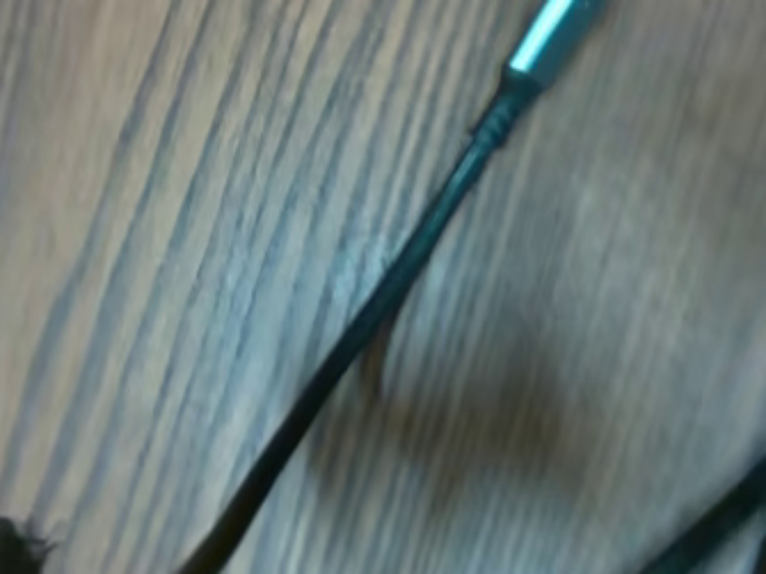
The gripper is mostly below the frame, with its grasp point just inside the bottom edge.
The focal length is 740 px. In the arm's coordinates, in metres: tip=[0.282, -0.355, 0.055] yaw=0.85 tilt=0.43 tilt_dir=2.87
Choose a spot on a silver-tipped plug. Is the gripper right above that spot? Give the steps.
Silver-tipped plug: pixel (575, 5)
Where the gripper would land: (461, 447)
Gap right in the image ≈ 0.022 m
Gap up in the image ≈ 0.087 m
Image right, in the arm's axes = (cos(yaw), sin(yaw)) = (cos(0.85), sin(0.85)) = (0.660, 0.751)
Image up, in the arm's axes = (-sin(yaw), cos(yaw)) = (-0.751, 0.660)
Move = gap right * image right + gap up * image up = 0.022 * (0.660, 0.751) + 0.087 * (-0.751, 0.660) = (-0.051, 0.074) m
Goal = tip + move = (0.282, -0.355) + (-0.051, 0.074) = (0.231, -0.281) m
Distance to move = sqrt((-0.051)^2 + 0.074^2) = 0.090 m
Lined up (within 0.02 m)? 0.090 >= 0.02, so no
